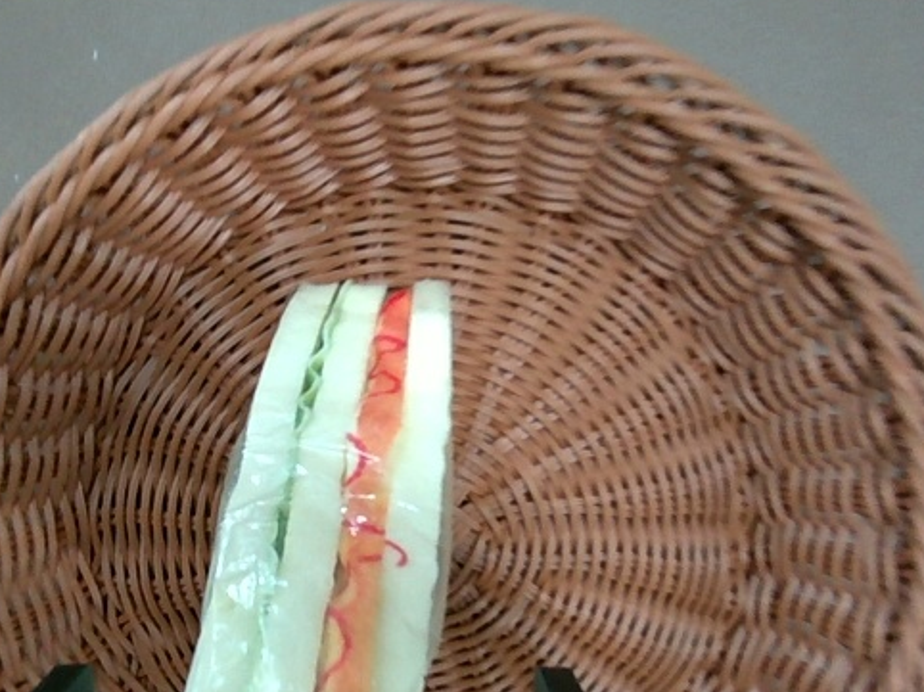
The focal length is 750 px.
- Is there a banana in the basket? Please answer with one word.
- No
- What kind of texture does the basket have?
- The basket has a woven, wicker-like texture with strands running over and under each other.
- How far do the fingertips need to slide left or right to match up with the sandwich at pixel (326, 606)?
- Right by 2 millimeters.
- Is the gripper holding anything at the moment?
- No, the gripper's dark tips at the bottom edge are apart and don't appear to be holding anything.
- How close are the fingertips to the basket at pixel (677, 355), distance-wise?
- 152 millimeters.
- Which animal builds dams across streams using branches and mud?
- The beaver
